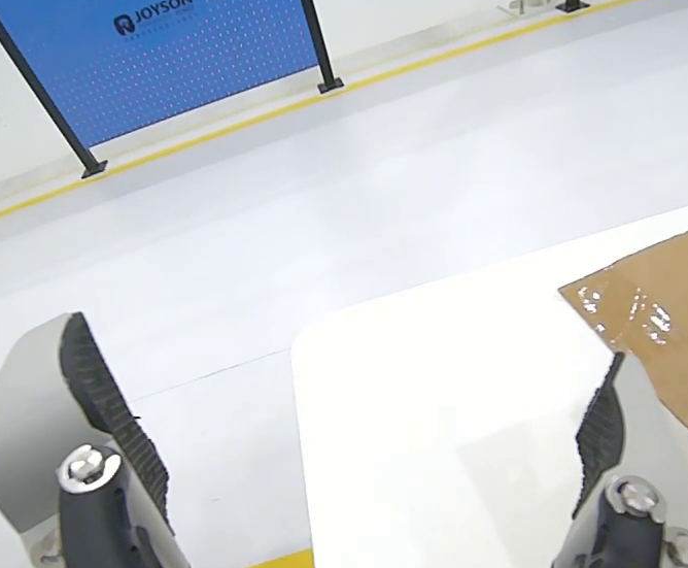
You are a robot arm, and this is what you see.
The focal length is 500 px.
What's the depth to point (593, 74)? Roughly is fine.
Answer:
2.21 m
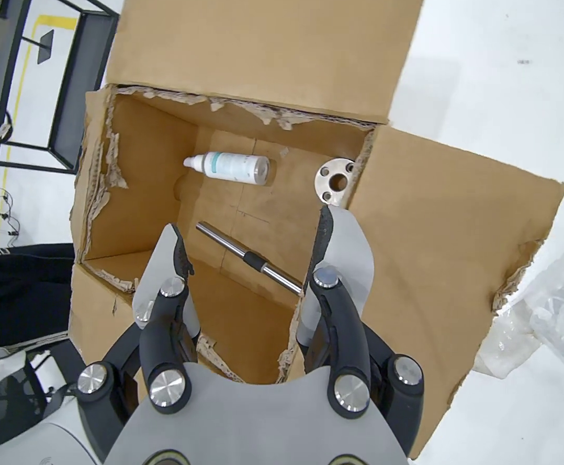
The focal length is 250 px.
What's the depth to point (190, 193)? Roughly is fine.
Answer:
0.42 m
